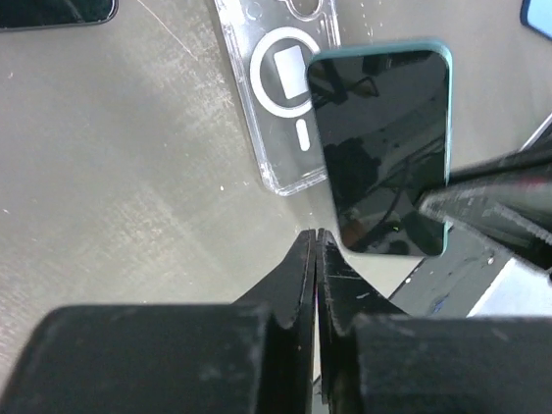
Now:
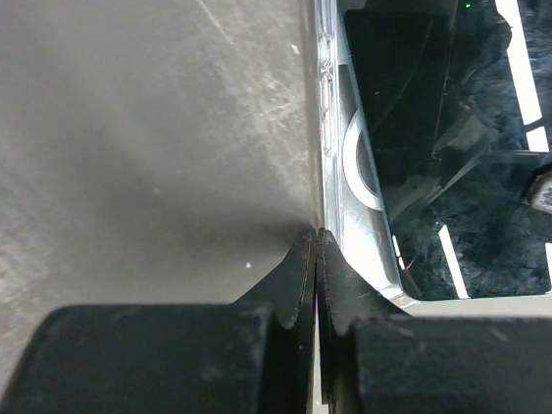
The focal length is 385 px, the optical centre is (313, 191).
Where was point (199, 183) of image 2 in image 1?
[188, 139]
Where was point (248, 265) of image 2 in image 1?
[222, 188]
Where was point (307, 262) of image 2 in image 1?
on the gripper
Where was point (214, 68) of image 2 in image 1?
[189, 74]
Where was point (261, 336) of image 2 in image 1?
on the gripper
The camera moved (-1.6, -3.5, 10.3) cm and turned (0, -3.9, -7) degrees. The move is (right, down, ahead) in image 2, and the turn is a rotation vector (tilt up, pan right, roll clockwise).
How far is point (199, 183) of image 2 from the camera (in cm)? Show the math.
Same point in image 1: (188, 139)
Lens distortion: small
Without the rotation = (188, 139) rotated by (0, 3.9, 7) degrees = (223, 127)
Parallax in y = 127 − 183 = -56 px
Pixels from centre = 127 − 191 = -64 px
Depth = (focal length × move down − pixels from centre × move ahead) ÷ parallax = (385 × (-3.5) − (-64) × 10.3) ÷ (-56) = (-1347.5 − (-659.2)) ÷ (-56) = -688.3 ÷ (-56) = 12.3 cm
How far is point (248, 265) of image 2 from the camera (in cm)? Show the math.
Same point in image 1: (222, 188)
Lens distortion: small
Without the rotation = (222, 188) rotated by (0, 3.9, 7) degrees = (250, 179)
Parallax in y = 179 − 265 = -86 px
Pixels from centre = 179 − 191 = -12 px
Depth = (focal length × move down − pixels from centre × move ahead) ÷ parallax = (385 × (-3.5) − (-12) × 10.3) ÷ (-86) = (-1347.5 − (-123.6)) ÷ (-86) = -1223.9 ÷ (-86) = 14.2 cm
